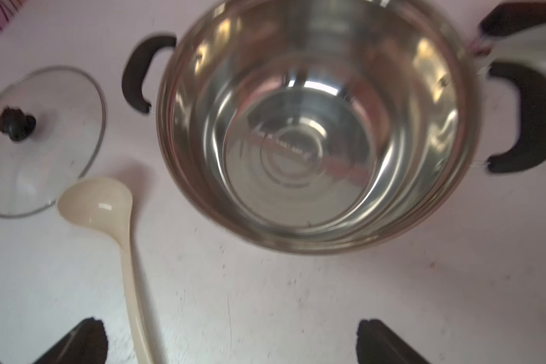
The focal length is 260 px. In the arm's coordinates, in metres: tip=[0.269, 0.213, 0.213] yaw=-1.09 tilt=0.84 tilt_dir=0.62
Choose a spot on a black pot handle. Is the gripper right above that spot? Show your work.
Black pot handle: pixel (539, 139)
Where the gripper would land: (265, 307)
Gap right in the picture: about 0.193 m
Gap up in the picture: about 0.104 m
Picture right, in the arm's axes = (cos(yaw), sin(yaw)) = (cos(-1.09), sin(-1.09)) = (0.462, -0.887)
Picture up, in the arm's axes = (-sin(yaw), cos(yaw)) = (0.887, 0.462)
Move = gap right * picture right + gap up * picture up = 0.193 * (0.462, -0.887) + 0.104 * (0.887, 0.462) = (0.181, -0.123) m
Target = tip + move = (0.269, 0.213) + (0.181, -0.123) = (0.450, 0.090) m
Length of the move = sqrt(0.181^2 + (-0.123)^2) = 0.219 m
Lined up (within 0.02 m)? 0.219 >= 0.02, so no
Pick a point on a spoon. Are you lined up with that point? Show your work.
Spoon: pixel (96, 203)
Where the gripper would land: (265, 307)
Gap right in the picture: about -0.228 m
Gap up in the picture: about 0.119 m
Picture right, in the arm's axes = (cos(yaw), sin(yaw)) = (cos(-1.09), sin(-1.09)) = (0.462, -0.887)
Picture up, in the arm's axes = (-sin(yaw), cos(yaw)) = (0.887, 0.462)
Move = gap right * picture right + gap up * picture up = -0.228 * (0.462, -0.887) + 0.119 * (0.887, 0.462) = (0.000, 0.257) m
Target = tip + move = (0.269, 0.213) + (0.000, 0.257) = (0.269, 0.470) m
Length of the move = sqrt(0.000^2 + 0.257^2) = 0.257 m
Lined up (within 0.02 m)? 0.257 >= 0.02, so no
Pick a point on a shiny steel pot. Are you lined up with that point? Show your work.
Shiny steel pot: pixel (320, 100)
Where the gripper would land: (265, 307)
Gap right in the picture: about 0.079 m
Gap up in the picture: about 0.229 m
Picture right, in the arm's axes = (cos(yaw), sin(yaw)) = (cos(-1.09), sin(-1.09)) = (0.462, -0.887)
Picture up, in the arm's axes = (-sin(yaw), cos(yaw)) = (0.887, 0.462)
Move = gap right * picture right + gap up * picture up = 0.079 * (0.462, -0.887) + 0.229 * (0.887, 0.462) = (0.240, 0.036) m
Target = tip + move = (0.269, 0.213) + (0.240, 0.036) = (0.509, 0.249) m
Length of the move = sqrt(0.240^2 + 0.036^2) = 0.243 m
Lined up (within 0.02 m)? 0.243 >= 0.02, so no
